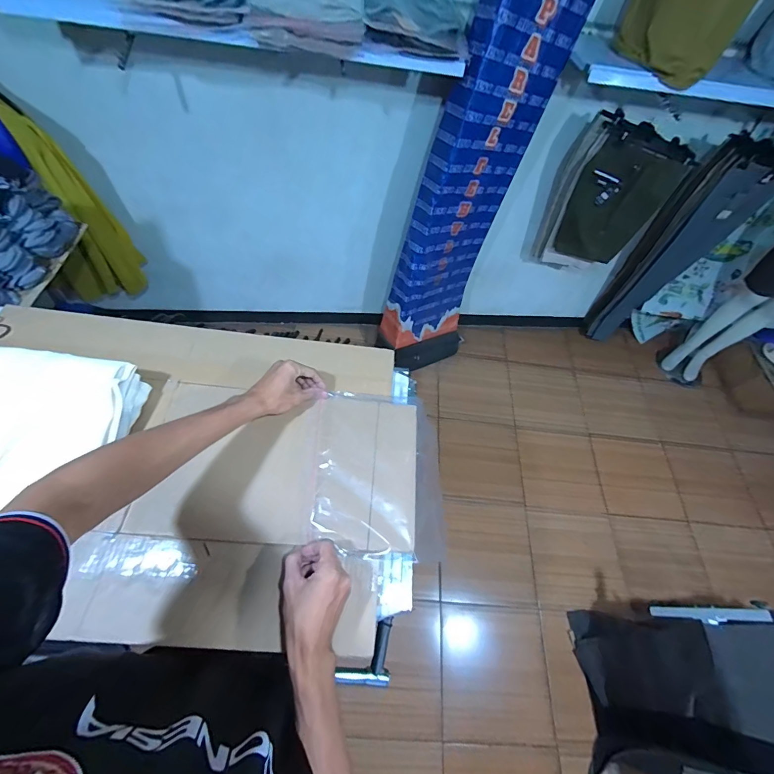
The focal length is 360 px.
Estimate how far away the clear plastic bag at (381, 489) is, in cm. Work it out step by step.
Edges: (373, 399), (373, 555)
Actual size ≈ 26.5 cm
Apparent size = 555 − 399 = 156 px
Distance from the camera = focal length × actual size ÷ apparent size = 360 × 26.5 ÷ 156 = 61.2 cm
